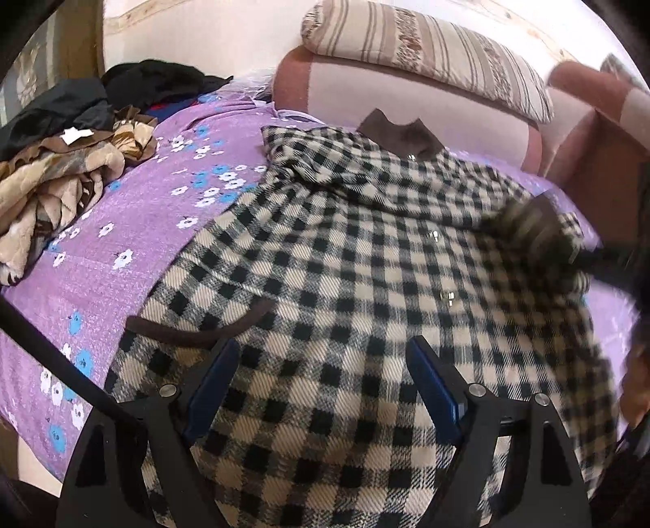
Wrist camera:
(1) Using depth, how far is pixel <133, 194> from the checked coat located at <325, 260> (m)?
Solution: 0.286
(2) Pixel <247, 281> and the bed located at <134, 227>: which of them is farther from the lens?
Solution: bed located at <134, 227>
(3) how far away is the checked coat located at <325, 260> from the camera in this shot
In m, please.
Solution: 0.201
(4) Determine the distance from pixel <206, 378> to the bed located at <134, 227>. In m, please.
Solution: 0.237
